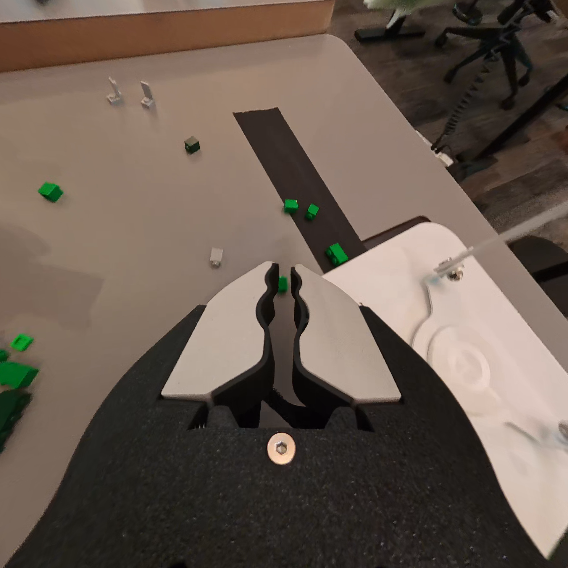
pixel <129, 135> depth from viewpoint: 20.8 cm
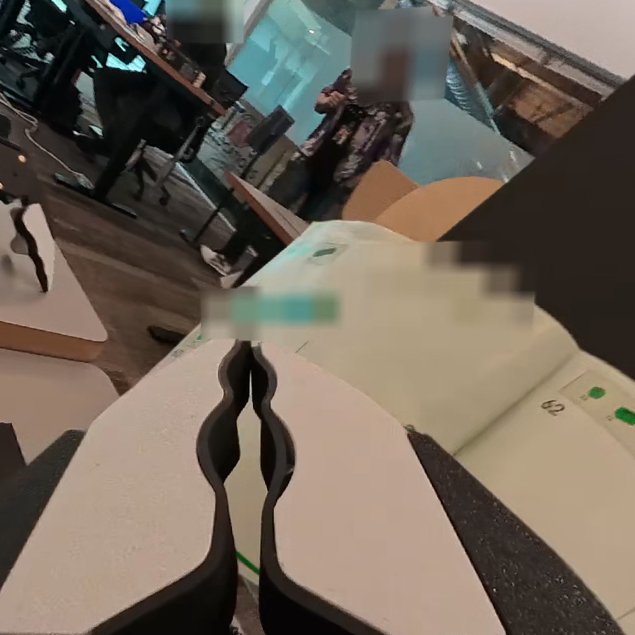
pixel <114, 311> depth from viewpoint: 221.6 cm
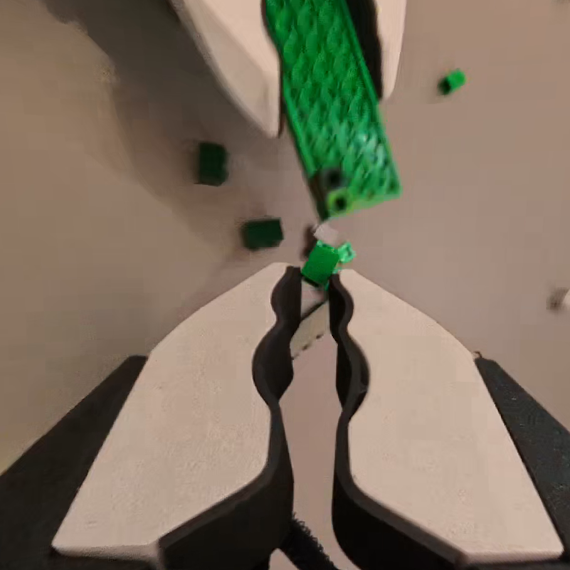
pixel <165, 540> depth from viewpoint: 6.3 cm
